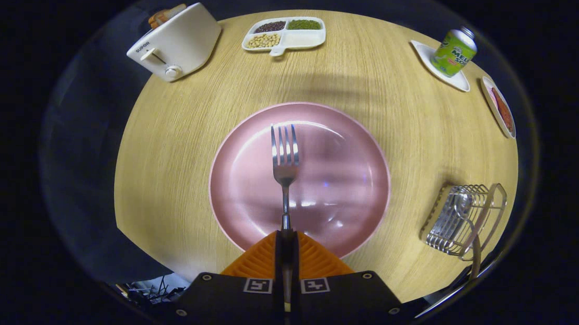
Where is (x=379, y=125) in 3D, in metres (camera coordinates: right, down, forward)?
(0.118, -0.055, 0.199)

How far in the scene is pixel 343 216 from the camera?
182 mm

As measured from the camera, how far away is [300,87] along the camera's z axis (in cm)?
22.7

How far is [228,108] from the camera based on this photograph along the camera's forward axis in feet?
0.783

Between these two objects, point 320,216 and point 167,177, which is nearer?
point 320,216

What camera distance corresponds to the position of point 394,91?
204 mm

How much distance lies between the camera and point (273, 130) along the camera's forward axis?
192 mm

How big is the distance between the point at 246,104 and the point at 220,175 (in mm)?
125

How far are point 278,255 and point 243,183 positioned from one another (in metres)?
0.126

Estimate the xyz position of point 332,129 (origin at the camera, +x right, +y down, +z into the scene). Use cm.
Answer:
(5.2, -4.5, 19.7)

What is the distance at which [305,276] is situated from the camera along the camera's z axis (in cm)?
7.4

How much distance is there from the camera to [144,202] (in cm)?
23.8

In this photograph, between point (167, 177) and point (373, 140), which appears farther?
point (167, 177)

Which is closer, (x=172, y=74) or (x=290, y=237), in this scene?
(x=290, y=237)

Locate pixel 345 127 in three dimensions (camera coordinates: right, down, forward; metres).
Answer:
(0.065, -0.047, 0.186)

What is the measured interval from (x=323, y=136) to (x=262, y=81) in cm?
14.5

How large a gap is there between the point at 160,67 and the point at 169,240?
364 millimetres

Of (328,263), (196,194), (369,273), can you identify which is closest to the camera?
(369,273)

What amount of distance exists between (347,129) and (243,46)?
0.859 ft

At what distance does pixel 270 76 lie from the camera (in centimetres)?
23.9

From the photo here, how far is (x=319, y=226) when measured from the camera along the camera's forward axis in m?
0.184

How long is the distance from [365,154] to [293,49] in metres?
0.246

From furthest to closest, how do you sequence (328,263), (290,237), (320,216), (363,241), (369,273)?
1. (320,216)
2. (363,241)
3. (290,237)
4. (328,263)
5. (369,273)
